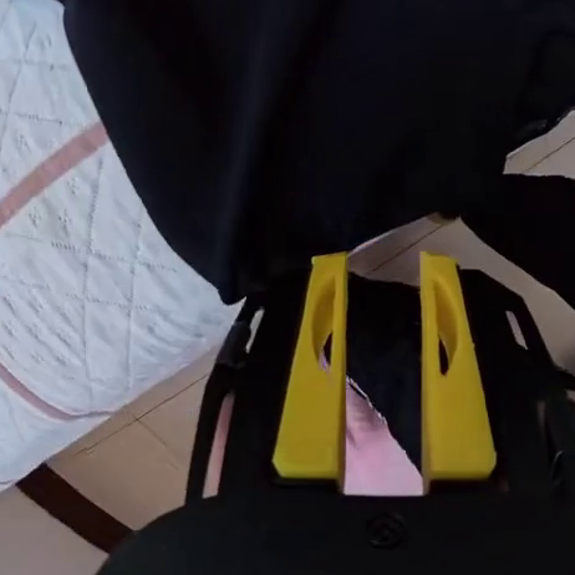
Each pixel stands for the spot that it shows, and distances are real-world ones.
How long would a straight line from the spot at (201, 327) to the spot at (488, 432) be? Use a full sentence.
From the spot at (201, 327) to the spot at (488, 432) it is 130 mm.
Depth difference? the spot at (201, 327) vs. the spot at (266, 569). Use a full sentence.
From the viewpoint, the spot at (201, 327) is farther than the spot at (266, 569) by approximately 116 mm.
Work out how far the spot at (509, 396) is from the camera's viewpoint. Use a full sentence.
The spot at (509, 396) appears at a camera distance of 65 mm.
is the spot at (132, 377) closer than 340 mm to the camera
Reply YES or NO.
YES
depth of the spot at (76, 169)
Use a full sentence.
The distance between the lens and the spot at (76, 169) is 118 mm.
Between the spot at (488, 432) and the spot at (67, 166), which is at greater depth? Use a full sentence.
Of the two, the spot at (488, 432) and the spot at (67, 166), the farther is the spot at (67, 166).
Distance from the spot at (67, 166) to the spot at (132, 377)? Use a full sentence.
As the crow flies, the spot at (132, 377) to the spot at (67, 166) is 100 mm.
